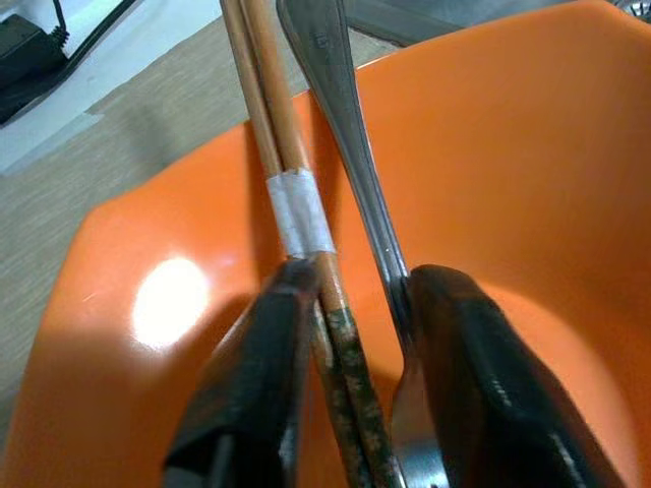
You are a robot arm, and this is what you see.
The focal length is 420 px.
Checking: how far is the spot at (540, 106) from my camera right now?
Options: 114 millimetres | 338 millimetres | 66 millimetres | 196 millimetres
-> 114 millimetres
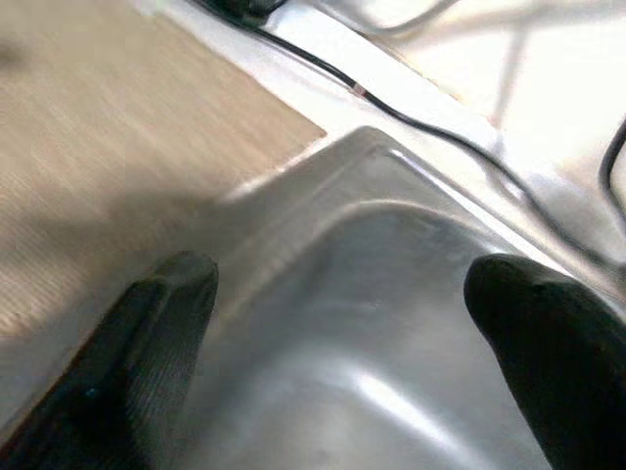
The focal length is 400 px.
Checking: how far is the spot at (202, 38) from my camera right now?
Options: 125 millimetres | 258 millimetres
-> 258 millimetres
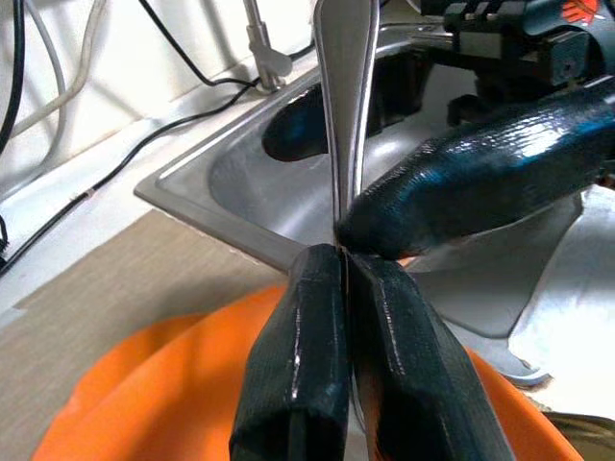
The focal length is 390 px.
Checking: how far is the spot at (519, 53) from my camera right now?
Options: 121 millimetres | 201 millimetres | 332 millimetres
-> 121 millimetres
